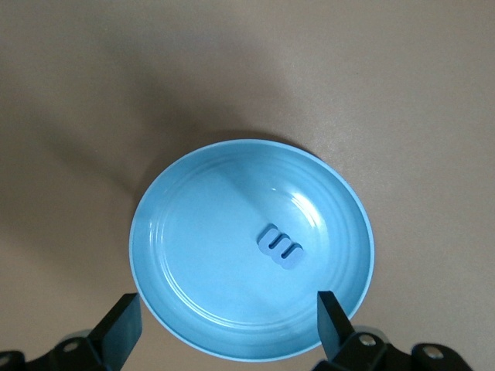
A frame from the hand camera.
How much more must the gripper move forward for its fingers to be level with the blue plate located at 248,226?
9.0 cm

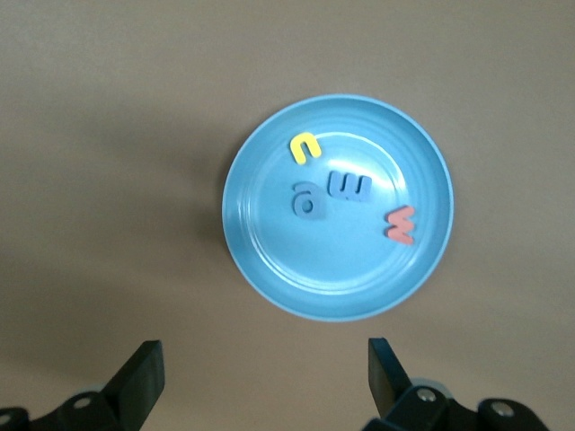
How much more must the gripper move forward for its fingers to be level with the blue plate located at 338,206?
15.6 cm

